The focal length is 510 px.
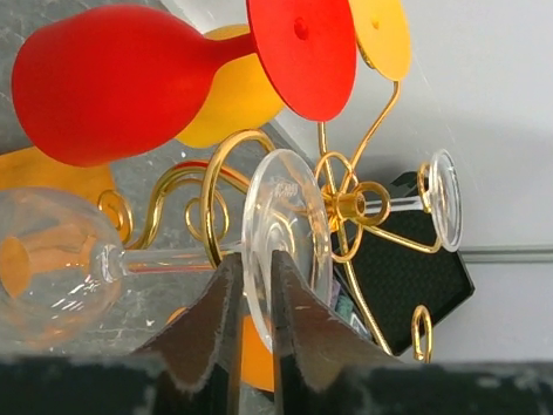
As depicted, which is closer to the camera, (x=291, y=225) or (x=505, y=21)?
(x=291, y=225)

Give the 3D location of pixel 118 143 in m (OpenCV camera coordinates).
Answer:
(-0.078, -0.032, 0.250)

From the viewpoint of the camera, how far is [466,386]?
3.3cm

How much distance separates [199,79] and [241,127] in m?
0.12

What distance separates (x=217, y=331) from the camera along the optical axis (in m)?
0.09

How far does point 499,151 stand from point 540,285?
0.35 m

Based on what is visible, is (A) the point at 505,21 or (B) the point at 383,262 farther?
(B) the point at 383,262

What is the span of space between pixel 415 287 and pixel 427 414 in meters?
0.93

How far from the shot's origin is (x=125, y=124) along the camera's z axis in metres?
0.24

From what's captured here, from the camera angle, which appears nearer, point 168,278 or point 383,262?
point 168,278

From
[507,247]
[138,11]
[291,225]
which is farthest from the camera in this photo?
[507,247]

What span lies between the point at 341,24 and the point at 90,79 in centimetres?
11.7

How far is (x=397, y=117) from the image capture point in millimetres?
758

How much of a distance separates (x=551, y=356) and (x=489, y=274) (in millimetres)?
192

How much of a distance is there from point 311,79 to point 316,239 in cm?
6.3

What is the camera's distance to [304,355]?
2.92 inches

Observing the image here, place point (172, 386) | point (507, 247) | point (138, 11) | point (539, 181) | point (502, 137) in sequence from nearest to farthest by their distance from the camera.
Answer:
point (172, 386) < point (138, 11) < point (502, 137) < point (539, 181) < point (507, 247)

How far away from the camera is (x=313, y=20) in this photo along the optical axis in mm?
203

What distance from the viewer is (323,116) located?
7.96 inches

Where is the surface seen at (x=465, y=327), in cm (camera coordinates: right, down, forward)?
(37.5, 23.8, 101.4)

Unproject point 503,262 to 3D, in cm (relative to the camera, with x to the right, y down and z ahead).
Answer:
(45.9, 11.0, 103.4)

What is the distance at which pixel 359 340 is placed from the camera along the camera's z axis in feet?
0.27

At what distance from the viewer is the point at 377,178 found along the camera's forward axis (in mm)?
913
